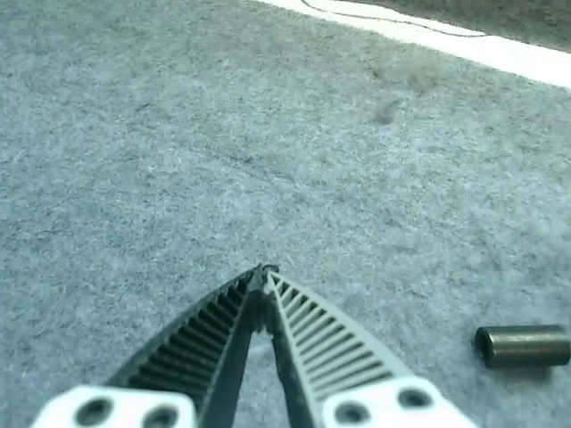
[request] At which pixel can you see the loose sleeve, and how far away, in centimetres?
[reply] (522,347), 17.5 cm
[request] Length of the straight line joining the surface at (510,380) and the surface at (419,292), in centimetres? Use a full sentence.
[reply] The Euclidean distance from the surface at (510,380) to the surface at (419,292) measures 5.3 cm.
